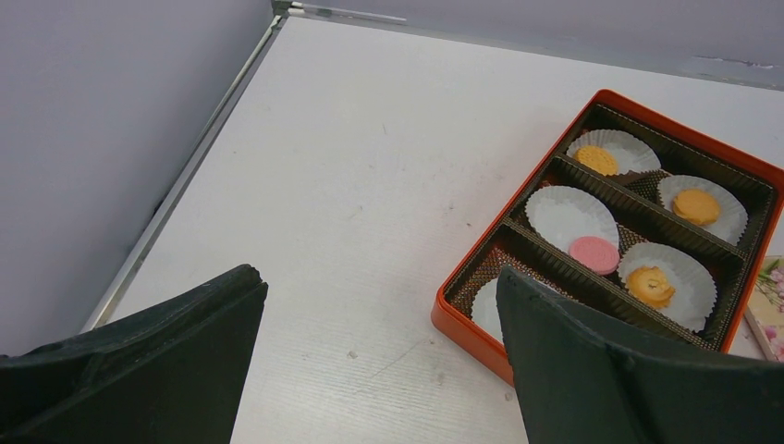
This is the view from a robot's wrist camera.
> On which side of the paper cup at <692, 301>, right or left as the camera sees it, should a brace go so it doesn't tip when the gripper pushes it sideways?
right
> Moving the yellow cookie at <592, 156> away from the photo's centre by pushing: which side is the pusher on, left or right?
left
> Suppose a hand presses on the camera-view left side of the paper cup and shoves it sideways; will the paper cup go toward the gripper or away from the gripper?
away from the gripper
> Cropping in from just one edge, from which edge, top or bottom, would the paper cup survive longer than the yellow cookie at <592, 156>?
top
